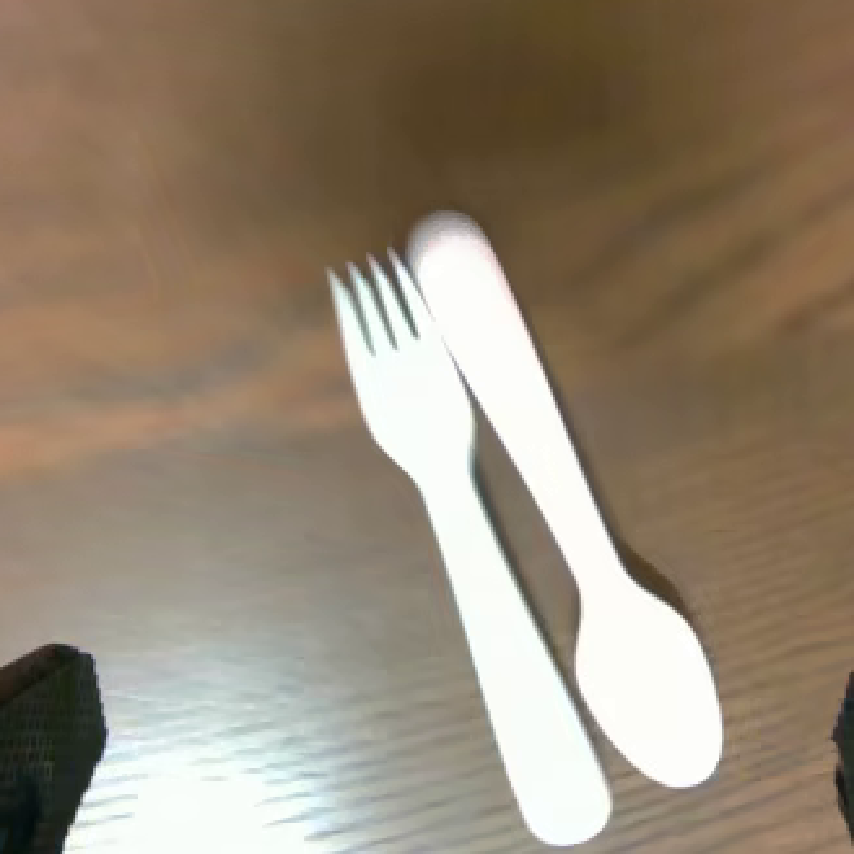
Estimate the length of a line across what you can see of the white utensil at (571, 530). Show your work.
True size ≈ 16.7 cm
Opposite edges: (421, 228), (698, 783)
Size in pixels = √((698 − 421)² + (783 − 228)²) = 620 px
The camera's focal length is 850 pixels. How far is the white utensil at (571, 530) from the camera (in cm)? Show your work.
Distance = focal length × true size / size in pixels = 850 × 16.7 / 620 = 22.9 cm
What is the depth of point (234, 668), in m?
0.220
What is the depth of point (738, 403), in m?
0.230
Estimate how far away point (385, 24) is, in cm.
22.2
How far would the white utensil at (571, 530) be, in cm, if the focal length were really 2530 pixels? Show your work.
Distance = focal length × true size / size in pixels = 2530 × 16.7 / 620 = 68.1 cm
